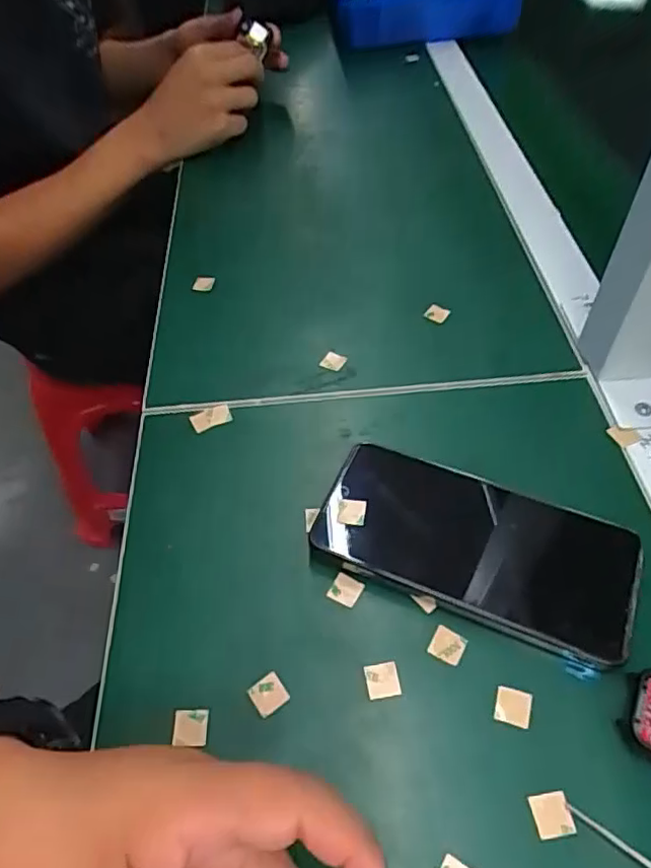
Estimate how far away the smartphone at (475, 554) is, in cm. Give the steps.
Edges: (325, 498), (635, 607)
Actual span parallel to the image plane ≈ 17.7 cm
Span in the image = sqrt((635 - 325)^2 + (607 - 498)^2) = 329 px
Focal length ≈ 600 px
Depth = focal length * actual span / span in the image = 600 * 17.7 / 329 = 32.3 cm
